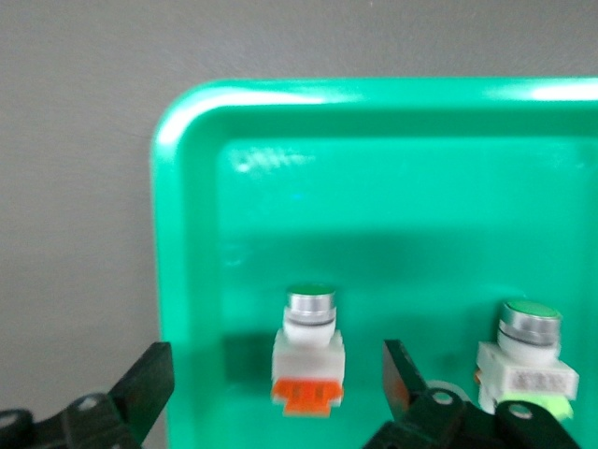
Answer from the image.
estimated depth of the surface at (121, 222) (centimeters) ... 20
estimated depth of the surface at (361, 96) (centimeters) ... 16
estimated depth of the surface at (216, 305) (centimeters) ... 20
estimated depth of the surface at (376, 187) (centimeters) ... 20
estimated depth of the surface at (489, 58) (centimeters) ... 19
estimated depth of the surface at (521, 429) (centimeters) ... 9
